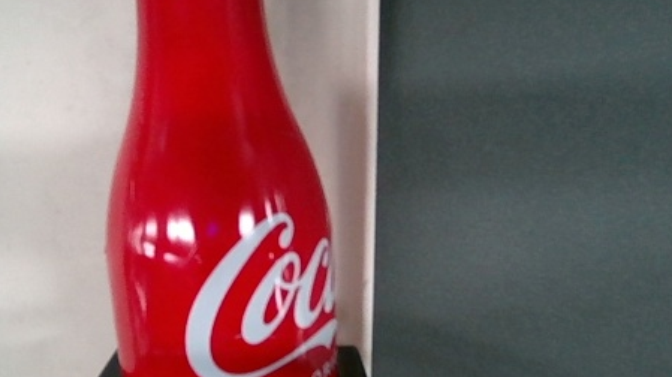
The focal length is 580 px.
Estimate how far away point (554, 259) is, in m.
0.178
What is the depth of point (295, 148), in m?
0.118
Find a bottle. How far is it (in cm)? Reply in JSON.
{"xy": [219, 223], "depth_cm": 10.8}
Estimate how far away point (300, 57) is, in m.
0.166
